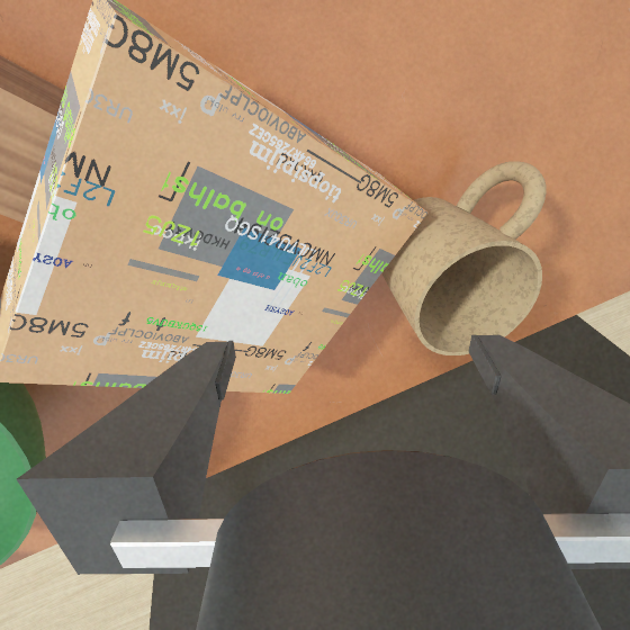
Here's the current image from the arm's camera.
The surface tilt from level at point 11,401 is 82 deg.
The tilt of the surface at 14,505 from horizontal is 69 deg.
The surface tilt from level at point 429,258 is 87 deg.
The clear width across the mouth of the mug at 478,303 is 0.067 m.
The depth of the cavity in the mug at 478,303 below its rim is 0.068 m.
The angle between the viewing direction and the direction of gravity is 38 deg.
